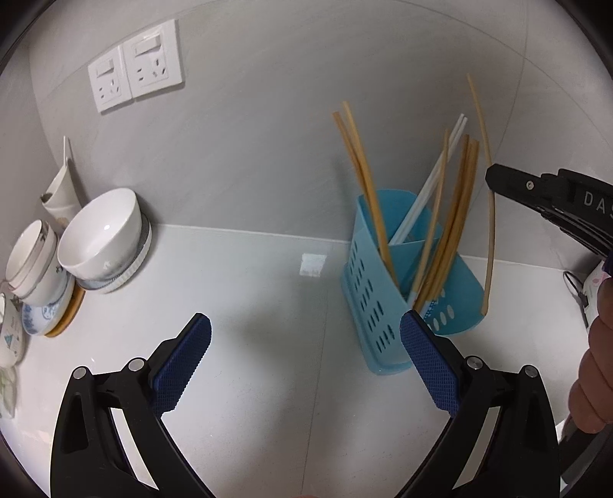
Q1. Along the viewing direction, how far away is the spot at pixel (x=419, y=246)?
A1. Roughly 0.202 metres.

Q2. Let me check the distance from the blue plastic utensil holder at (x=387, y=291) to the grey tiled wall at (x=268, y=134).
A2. 0.210 metres or so.

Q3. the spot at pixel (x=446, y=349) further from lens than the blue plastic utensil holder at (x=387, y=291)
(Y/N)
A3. N

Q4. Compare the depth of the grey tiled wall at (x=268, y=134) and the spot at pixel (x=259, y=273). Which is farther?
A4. The spot at pixel (x=259, y=273) is the more distant one.

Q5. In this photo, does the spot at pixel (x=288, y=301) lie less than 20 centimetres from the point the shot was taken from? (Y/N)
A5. N

